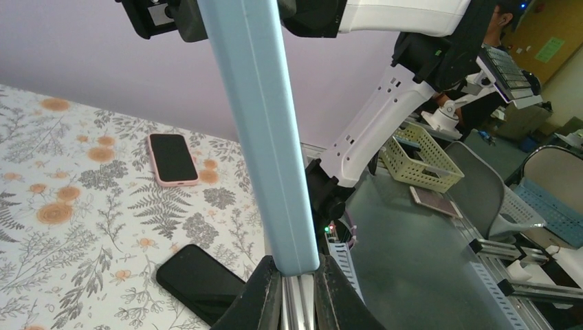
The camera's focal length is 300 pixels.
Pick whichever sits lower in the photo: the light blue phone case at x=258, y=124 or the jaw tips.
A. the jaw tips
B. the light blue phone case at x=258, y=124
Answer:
A
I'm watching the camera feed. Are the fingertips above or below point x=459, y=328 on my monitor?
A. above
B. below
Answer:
A
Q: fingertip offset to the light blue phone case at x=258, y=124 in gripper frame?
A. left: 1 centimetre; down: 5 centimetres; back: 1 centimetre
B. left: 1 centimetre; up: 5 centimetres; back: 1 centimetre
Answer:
B
